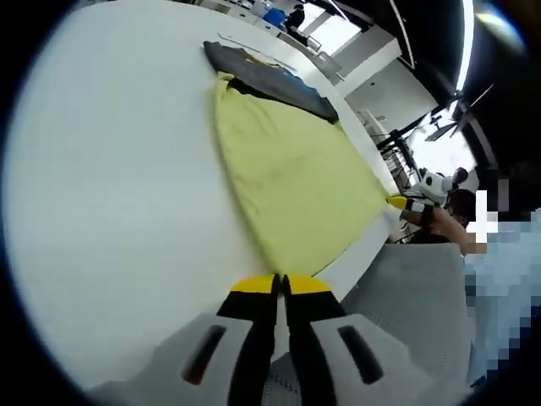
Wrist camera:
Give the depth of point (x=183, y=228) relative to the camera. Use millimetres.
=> approx. 105 millimetres
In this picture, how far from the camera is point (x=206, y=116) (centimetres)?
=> approx. 15.8 centimetres
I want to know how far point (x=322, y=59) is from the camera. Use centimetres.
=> approx. 220.3 centimetres
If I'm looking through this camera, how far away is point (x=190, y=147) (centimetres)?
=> approx. 13.3 centimetres
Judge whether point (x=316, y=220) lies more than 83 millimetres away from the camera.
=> yes
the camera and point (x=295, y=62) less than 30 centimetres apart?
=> no
